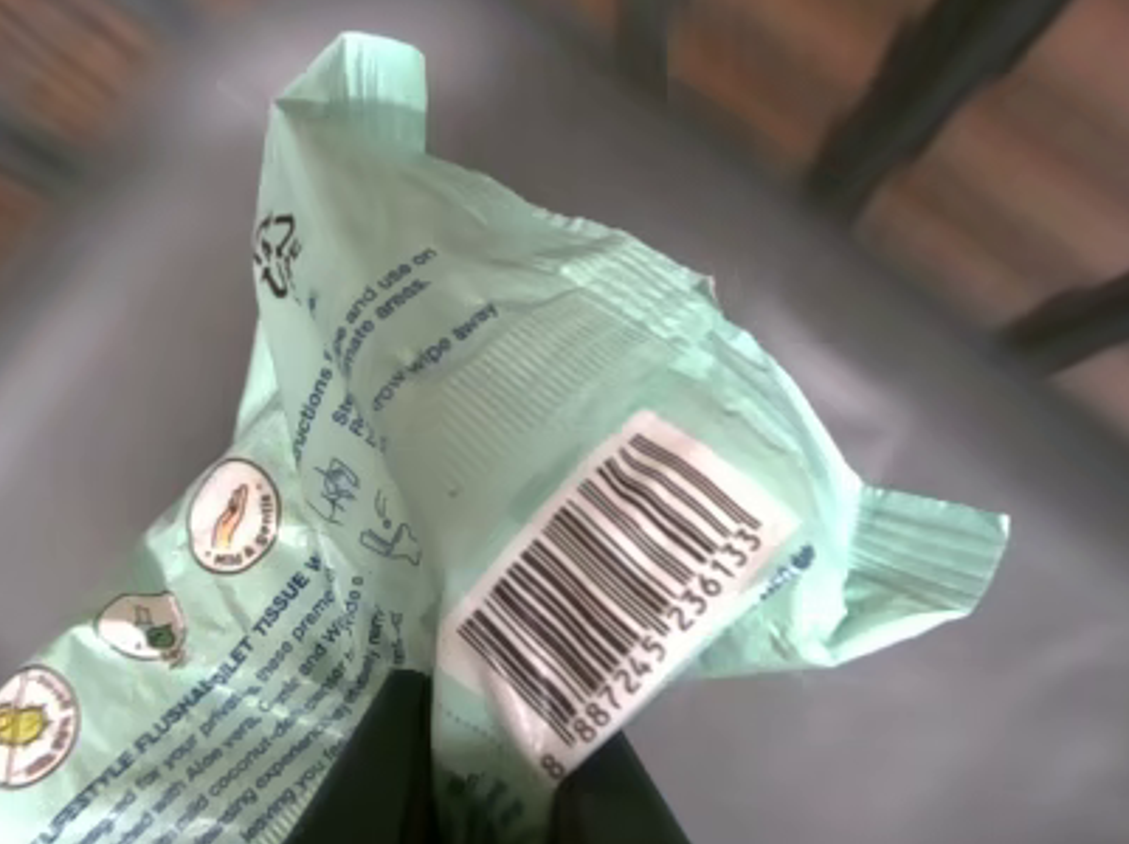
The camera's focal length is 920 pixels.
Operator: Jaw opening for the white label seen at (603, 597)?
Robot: Approximately 1.6 cm.
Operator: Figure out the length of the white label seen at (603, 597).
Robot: Approximately 2.7 cm.
